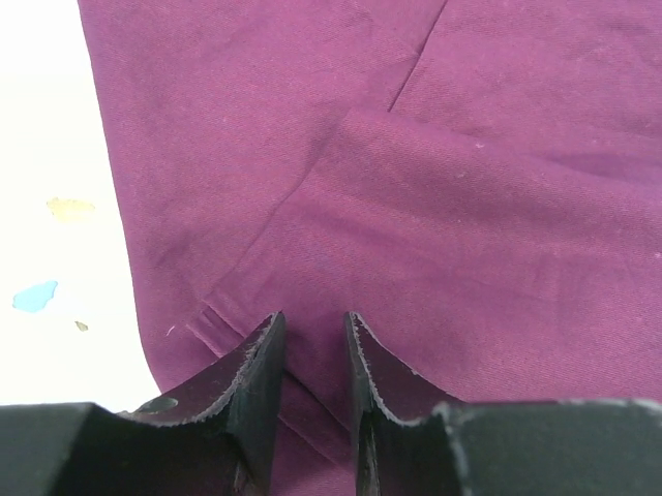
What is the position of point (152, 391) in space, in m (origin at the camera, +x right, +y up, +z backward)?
(-0.083, -0.062, -0.178)

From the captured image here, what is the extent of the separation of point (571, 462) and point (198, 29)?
189 mm

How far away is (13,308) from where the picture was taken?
0.167 metres

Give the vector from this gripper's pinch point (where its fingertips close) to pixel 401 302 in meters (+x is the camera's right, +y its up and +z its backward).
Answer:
(0.033, 0.005, -0.006)

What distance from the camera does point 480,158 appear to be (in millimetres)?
155

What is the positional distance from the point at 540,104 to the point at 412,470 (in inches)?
7.54

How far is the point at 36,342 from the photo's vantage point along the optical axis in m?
0.170

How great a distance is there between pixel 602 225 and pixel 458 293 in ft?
0.212

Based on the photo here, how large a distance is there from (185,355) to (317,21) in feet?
0.502

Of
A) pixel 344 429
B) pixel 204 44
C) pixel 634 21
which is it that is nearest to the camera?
pixel 344 429

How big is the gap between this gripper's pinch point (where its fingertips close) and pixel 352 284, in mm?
20

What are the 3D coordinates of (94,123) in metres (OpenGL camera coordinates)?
(-0.102, 0.054, -0.167)

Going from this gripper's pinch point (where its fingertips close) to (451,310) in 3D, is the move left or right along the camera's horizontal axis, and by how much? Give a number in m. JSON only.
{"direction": "right", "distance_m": 0.051}

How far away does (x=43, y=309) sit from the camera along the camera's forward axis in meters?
0.169

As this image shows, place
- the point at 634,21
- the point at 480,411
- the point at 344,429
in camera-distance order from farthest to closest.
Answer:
1. the point at 634,21
2. the point at 344,429
3. the point at 480,411

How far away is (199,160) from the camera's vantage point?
16.7cm

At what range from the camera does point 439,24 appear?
18.4 centimetres

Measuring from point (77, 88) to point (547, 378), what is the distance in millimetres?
219

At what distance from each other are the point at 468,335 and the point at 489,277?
0.082 feet

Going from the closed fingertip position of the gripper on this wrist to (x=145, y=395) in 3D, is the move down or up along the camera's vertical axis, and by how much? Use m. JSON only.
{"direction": "down", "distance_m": 0.040}

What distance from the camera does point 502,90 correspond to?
0.613 ft

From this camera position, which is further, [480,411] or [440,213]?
[440,213]

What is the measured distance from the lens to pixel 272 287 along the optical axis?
0.158 meters

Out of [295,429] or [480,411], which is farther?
[295,429]

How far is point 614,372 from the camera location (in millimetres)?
150

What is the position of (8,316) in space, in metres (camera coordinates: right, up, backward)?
(-0.138, -0.027, -0.167)

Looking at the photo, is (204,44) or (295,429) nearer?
(295,429)
